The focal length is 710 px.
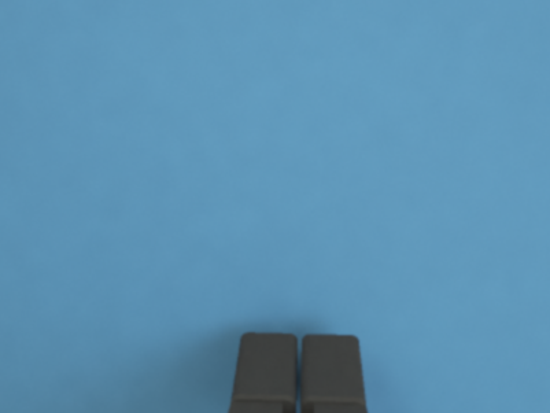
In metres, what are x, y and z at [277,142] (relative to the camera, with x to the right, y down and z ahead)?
(0.000, -0.011, 0.120)

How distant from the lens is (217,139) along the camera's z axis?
0.387ft

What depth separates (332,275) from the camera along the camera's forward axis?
12.5cm

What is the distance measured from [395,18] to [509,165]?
0.109ft

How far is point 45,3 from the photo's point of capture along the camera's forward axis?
11.1 cm

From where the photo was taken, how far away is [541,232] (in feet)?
0.42

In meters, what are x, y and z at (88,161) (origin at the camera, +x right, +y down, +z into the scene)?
(-0.030, -0.007, 0.115)

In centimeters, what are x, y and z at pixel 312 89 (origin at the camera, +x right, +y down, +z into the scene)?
(0.6, -2.0, 11.9)

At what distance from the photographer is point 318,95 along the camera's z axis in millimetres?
119

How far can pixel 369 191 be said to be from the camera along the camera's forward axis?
0.12 metres

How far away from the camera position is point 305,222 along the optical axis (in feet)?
0.40

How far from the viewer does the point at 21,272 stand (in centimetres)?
11.6

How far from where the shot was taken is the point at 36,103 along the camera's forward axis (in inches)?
4.44
